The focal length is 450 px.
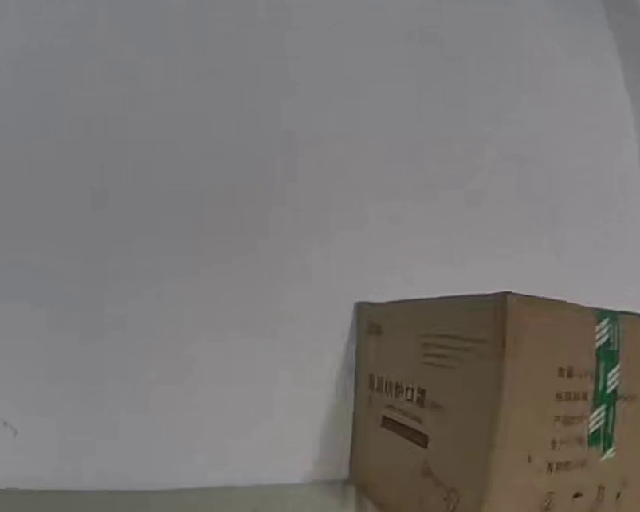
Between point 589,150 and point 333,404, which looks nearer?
point 333,404

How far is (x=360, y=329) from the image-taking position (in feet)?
3.979

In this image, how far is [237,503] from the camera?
36.32 inches

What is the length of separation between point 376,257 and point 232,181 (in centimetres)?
43.6

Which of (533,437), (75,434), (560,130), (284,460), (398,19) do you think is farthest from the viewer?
(560,130)

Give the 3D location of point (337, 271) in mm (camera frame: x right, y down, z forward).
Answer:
(47, 39, 1226)

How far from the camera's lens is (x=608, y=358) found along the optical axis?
0.736m

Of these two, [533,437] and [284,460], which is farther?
[284,460]

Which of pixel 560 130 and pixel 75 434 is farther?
pixel 560 130

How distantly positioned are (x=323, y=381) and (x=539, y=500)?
655 mm

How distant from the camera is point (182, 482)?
1.009 m

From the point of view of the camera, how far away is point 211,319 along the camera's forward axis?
1.103 metres

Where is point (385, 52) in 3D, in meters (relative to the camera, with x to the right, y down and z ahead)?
(0.212, -0.650, 1.367)

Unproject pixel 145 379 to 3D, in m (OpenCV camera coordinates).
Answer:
(-0.430, 0.291, 1.026)

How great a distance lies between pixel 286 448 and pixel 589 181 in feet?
4.842

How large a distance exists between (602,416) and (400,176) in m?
0.834

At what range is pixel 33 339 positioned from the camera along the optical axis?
3.119ft

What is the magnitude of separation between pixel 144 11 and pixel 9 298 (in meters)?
0.883

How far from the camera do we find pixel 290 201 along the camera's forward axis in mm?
1212

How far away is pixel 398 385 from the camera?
97.0cm

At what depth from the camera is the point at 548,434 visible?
2.200 ft

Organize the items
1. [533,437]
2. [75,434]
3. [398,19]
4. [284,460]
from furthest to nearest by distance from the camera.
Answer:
[398,19], [284,460], [75,434], [533,437]

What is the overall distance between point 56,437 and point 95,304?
1.158ft
